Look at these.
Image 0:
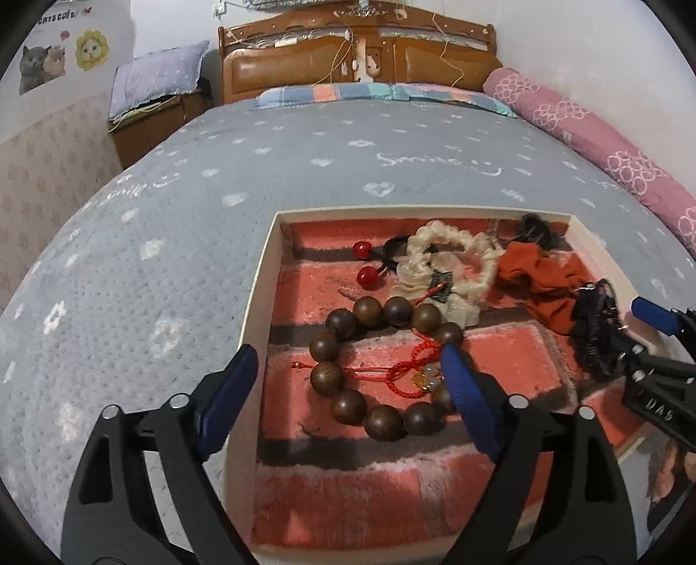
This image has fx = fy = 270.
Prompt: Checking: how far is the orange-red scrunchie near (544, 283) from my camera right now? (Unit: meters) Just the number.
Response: 0.143

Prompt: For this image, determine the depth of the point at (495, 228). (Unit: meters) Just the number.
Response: 0.242

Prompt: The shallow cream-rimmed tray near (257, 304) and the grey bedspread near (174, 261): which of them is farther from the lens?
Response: grey bedspread

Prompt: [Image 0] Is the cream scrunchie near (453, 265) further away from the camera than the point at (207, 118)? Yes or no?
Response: No

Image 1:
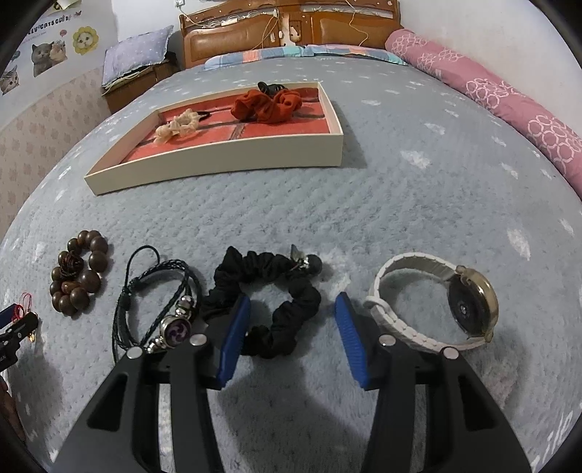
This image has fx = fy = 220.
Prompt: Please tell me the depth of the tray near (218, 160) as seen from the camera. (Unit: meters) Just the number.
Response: 0.198

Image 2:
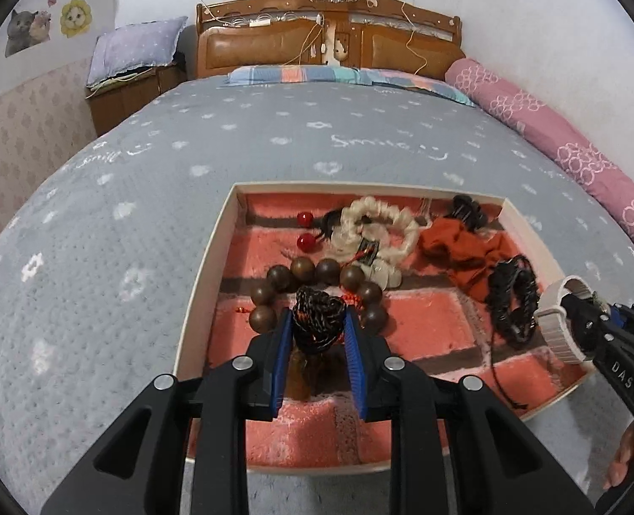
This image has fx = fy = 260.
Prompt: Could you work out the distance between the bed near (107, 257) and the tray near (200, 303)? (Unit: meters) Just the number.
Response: 0.155

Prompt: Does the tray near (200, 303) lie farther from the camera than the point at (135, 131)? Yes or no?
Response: No

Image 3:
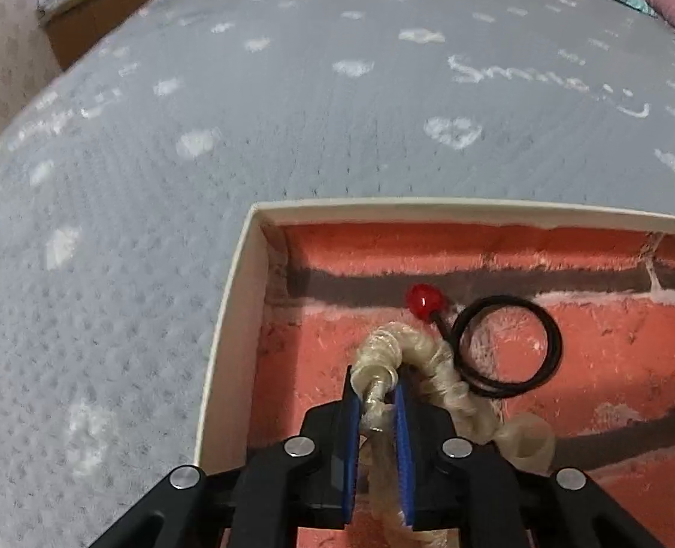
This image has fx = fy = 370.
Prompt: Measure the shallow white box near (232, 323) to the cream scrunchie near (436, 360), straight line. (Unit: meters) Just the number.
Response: 0.075

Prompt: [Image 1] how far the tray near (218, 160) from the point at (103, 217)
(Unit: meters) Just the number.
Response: 0.157

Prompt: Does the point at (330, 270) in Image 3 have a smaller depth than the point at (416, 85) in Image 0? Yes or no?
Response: Yes

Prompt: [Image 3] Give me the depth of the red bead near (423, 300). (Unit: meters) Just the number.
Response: 0.147

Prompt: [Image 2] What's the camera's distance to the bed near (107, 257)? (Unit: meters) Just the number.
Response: 0.210

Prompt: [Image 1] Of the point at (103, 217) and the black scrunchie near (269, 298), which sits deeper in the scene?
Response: point at (103, 217)

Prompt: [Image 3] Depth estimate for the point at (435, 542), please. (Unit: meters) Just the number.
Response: 0.093

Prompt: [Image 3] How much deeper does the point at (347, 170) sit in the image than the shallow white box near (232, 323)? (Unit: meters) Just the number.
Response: 0.088

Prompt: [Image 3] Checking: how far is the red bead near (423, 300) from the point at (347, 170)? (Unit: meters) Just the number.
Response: 0.109

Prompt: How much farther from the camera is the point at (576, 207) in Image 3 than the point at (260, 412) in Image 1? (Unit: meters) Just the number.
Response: 0.055

